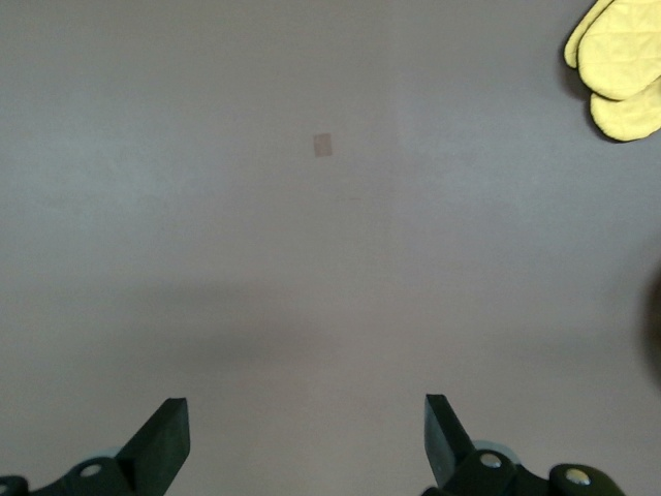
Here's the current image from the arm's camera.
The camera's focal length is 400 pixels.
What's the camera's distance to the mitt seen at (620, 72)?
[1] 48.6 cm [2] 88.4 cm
[1]
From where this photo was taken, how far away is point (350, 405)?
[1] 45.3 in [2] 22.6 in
[2]
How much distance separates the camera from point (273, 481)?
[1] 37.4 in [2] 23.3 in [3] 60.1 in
[2]
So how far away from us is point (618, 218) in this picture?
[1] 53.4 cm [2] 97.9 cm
[1]
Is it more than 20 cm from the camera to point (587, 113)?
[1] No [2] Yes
[2]
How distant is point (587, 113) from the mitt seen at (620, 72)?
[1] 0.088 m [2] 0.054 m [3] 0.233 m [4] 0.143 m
[2]
